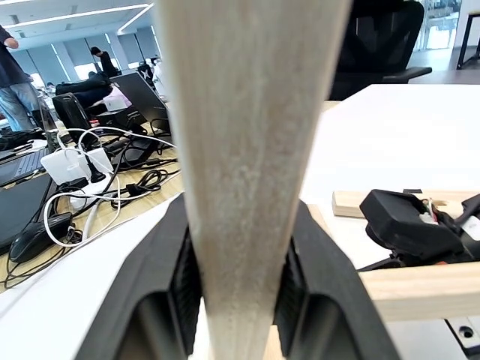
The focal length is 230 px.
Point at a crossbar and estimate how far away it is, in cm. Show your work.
Position in the image: (420, 291)
Edge pixels: (419, 267), (423, 319)
Size in pixels = √((423 - 419)² + (319 - 267)²) = 52 px
Physical size ≈ 2.5 cm
Depth = focal length × physical size / size in pixels = 230 × 2.5 / 52 = 11.1 cm
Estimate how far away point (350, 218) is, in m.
0.30
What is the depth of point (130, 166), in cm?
61.6
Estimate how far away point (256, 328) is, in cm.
7.4
